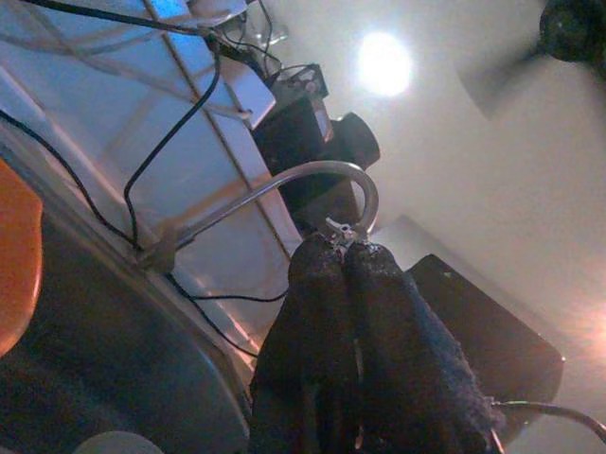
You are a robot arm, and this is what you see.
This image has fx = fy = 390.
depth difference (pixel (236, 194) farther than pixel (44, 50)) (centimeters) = 19.6
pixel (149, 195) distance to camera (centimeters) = 54.0
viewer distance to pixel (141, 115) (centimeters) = 47.2
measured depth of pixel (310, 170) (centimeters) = 50.1
